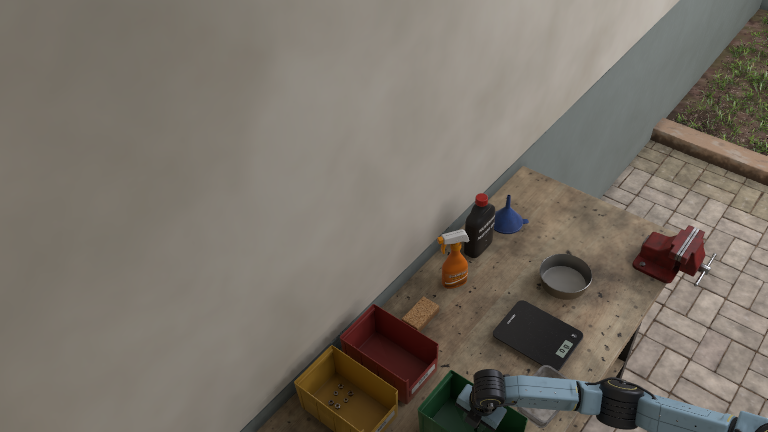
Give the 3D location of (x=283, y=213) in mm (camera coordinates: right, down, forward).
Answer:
(-225, -6, 1533)

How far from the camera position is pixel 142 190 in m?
1.186

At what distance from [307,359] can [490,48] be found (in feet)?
3.379

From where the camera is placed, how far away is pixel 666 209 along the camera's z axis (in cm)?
363.3

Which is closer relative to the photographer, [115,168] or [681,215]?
[115,168]

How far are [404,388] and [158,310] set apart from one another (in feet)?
2.400

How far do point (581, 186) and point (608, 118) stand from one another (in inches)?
13.75

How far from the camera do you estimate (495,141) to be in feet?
7.514

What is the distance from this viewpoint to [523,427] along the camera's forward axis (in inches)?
67.89

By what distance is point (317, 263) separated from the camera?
1.735 meters

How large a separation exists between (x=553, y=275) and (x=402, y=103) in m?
0.813

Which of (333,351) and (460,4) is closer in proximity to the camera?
(460,4)

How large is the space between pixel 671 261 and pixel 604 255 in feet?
0.668

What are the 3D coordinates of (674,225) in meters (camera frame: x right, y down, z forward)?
(1.508, 0.049, 3.550)

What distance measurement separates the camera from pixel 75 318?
3.901ft

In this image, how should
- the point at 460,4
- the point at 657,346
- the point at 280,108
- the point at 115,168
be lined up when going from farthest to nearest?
the point at 657,346
the point at 460,4
the point at 280,108
the point at 115,168

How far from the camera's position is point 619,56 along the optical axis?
2.948 m

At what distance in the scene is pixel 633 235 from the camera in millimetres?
2285

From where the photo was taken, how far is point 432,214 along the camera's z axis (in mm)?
2145

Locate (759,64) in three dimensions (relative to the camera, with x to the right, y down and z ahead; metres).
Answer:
(2.482, -1.002, 4.520)

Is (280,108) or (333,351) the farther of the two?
(333,351)

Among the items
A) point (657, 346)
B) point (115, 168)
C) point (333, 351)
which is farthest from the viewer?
point (657, 346)

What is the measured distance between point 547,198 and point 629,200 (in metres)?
1.467
